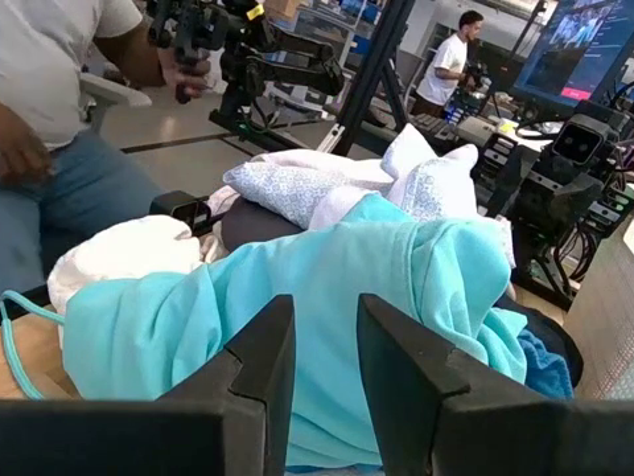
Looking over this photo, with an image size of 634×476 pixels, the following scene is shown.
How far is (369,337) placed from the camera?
9.2 cm

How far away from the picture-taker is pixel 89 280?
0.308 meters

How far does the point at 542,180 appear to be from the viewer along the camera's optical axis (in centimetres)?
57.7

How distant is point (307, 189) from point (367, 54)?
384 millimetres

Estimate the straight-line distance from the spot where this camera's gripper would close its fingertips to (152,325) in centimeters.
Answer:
16.6

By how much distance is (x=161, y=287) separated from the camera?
259 millimetres

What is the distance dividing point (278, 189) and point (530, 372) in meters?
0.276

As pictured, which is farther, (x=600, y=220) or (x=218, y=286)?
(x=600, y=220)

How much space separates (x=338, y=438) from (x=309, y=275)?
0.076m

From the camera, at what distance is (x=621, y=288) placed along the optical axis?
51.0cm

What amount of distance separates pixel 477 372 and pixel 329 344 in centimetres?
12.8

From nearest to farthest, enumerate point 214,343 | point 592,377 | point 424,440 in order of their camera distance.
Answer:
point 424,440, point 214,343, point 592,377

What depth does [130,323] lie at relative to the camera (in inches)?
9.49

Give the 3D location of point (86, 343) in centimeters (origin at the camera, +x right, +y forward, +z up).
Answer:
(-13.8, 24.3, -6.3)

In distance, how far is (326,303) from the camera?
19.7 centimetres

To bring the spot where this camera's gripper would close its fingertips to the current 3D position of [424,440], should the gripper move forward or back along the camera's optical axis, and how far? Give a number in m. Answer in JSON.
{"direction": "back", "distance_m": 0.042}

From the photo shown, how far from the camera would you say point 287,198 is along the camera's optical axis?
0.443 meters

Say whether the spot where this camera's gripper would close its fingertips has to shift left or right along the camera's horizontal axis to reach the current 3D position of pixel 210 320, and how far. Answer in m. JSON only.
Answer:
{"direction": "left", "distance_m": 0.060}

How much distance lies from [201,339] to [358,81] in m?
0.610

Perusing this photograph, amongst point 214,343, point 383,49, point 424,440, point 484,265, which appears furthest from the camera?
point 383,49

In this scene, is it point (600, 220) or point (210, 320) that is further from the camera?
point (600, 220)

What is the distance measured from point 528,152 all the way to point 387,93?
256 mm

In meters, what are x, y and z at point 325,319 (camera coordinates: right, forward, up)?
(0.003, 0.195, -0.037)

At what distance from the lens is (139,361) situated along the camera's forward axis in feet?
0.752

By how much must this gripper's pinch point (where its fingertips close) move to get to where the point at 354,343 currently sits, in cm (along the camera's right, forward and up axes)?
(1.5, 7.9, -2.7)

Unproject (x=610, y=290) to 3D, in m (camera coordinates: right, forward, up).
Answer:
(0.351, 0.541, -0.063)

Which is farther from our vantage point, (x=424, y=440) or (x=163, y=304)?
(x=163, y=304)
